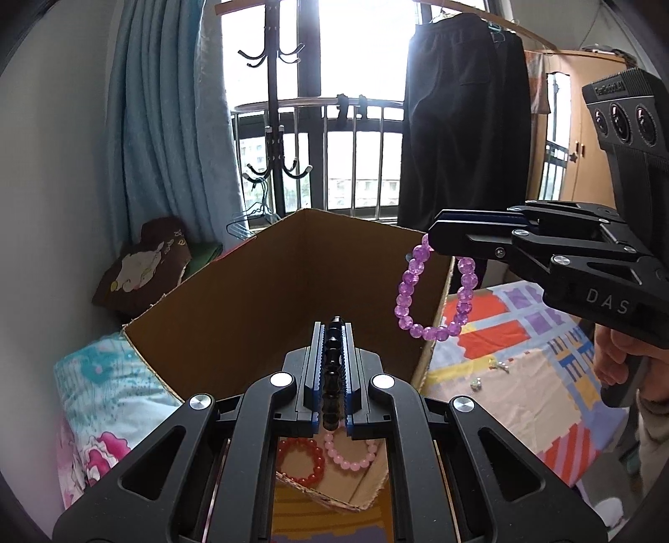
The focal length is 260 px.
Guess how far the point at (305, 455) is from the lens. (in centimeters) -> Around 26.7 centimeters.
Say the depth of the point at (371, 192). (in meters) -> It's 1.188 meters away.
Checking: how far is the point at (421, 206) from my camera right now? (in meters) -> 1.022 meters, roughly.
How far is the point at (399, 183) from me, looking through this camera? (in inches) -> The depth is 42.3 inches.
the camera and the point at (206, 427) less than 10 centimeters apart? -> Yes
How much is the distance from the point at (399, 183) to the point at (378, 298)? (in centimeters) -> Straight line: 83.4 centimeters.
